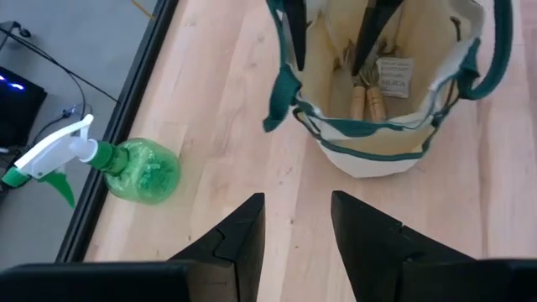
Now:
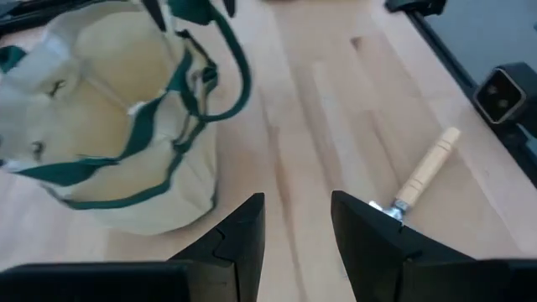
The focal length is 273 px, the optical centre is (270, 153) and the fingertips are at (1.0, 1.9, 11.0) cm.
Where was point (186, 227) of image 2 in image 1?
[376, 179]
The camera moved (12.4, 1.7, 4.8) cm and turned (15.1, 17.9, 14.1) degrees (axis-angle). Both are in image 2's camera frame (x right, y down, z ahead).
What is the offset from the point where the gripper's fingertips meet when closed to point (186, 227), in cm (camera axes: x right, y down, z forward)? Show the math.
Same point in image 1: (376, 179)
Lens distortion: small
With the camera's turn undone = (376, 179) rotated by (-15.1, -17.9, -14.1) degrees = (301, 234)
Shift in x = 301 - 186 = 115 px
Pixels from centre = 301 - 270 = 31 px
Depth = (focal length × move right - pixels from centre × move ahead) / shift = (273 × 12.4 - 31 × 4.8) / 115 = (3385.2 - 148.8) / 115 = 3236.4 / 115 = 28.1 cm
Right of the camera = (x - centre x) × depth / focal length = (186 - 270) × 28.1 / 273 = -8.6 cm
Down from the camera = (y - centre y) × depth / focal length = (227 - 153) × 28.1 / 273 = 7.6 cm
Offset = (right, down, depth) - fingertips = (-8.6, 7.6, 28.1) - (1.0, 1.9, 11.0) = (-9.6, 5.7, 17.1) cm
Between the fingers? no
